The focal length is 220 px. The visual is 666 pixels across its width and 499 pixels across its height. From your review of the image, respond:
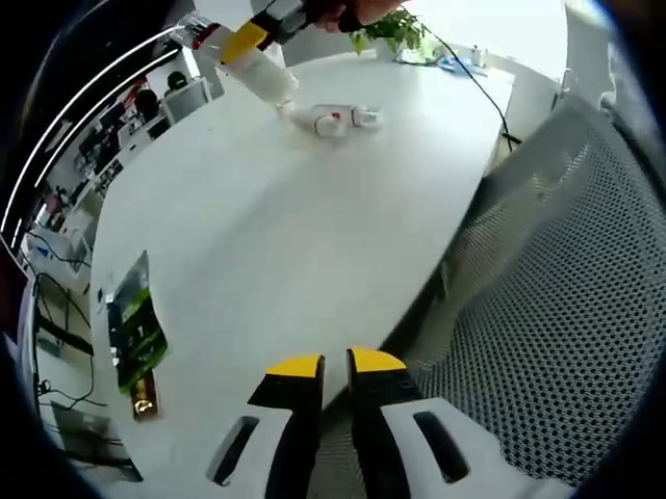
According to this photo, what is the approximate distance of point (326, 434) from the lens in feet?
0.344

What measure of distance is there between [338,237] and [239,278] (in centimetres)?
9.1

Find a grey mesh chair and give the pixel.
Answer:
(563, 259)

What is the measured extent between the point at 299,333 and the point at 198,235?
6.51 inches

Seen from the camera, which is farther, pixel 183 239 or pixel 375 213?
pixel 183 239

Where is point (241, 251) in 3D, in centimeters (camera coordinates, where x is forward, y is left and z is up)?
(19.1, 8.8, -0.1)

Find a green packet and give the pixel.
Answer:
(135,321)

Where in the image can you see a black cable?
[480,86]

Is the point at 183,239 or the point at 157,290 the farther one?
the point at 183,239

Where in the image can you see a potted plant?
(389, 23)

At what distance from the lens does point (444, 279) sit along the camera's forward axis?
16.1cm

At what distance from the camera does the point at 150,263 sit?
8.01 inches

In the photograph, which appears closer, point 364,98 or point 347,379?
point 347,379

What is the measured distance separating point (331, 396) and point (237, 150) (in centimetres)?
36.5

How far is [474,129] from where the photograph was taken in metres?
0.274

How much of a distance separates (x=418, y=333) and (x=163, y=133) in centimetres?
116.2

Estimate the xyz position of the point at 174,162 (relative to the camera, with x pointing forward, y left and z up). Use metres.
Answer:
(0.370, 0.369, 0.197)

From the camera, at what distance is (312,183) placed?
22.9 cm

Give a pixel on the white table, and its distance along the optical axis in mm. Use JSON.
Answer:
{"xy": [271, 229], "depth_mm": 200}

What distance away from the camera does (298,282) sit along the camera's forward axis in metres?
0.166

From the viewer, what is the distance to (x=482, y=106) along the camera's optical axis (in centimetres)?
34.3

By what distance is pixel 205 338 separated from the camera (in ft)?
0.480
